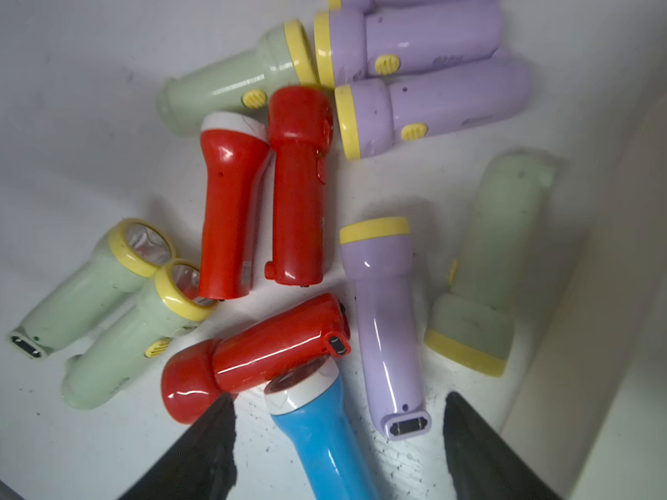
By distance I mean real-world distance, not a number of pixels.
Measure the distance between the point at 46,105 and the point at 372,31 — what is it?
1.024ft

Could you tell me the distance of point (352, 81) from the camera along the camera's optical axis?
0.637 feet

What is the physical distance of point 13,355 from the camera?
254 millimetres

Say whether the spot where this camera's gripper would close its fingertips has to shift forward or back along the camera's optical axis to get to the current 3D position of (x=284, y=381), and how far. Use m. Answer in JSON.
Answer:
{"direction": "forward", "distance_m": 0.080}

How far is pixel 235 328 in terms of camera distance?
22.0 centimetres

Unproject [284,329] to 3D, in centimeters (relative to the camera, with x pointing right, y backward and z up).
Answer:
(-3.1, -17.9, -4.7)

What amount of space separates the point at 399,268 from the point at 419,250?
0.04 m

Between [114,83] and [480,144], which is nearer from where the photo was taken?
[480,144]

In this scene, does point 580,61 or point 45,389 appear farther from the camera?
point 45,389

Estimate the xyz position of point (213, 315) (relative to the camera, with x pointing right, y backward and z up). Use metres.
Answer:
(-0.094, -0.224, -0.048)

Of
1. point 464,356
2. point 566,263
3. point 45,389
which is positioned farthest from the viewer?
point 45,389

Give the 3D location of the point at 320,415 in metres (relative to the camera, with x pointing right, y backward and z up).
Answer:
(-0.007, -0.164, -0.089)

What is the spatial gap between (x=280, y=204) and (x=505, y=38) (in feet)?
0.66

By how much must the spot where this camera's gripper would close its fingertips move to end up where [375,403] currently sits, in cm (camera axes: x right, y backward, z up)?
(2.2, -7.4, -3.7)

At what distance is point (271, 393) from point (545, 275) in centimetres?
19.0

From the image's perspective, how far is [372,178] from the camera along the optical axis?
0.21m

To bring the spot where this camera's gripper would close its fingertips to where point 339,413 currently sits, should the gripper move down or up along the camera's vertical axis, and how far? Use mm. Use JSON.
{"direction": "down", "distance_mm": 44}

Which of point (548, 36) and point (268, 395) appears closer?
point (268, 395)

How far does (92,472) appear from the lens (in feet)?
0.76

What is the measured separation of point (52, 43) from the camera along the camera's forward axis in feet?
0.91

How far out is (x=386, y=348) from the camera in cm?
16.7

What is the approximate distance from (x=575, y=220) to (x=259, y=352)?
0.730 ft

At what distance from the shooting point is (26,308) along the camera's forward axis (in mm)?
256

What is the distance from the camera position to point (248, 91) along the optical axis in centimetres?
20.0

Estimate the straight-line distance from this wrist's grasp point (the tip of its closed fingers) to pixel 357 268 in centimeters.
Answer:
8.3

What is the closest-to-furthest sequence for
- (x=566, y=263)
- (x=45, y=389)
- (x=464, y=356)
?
(x=464, y=356), (x=566, y=263), (x=45, y=389)

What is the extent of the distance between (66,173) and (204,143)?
172 mm
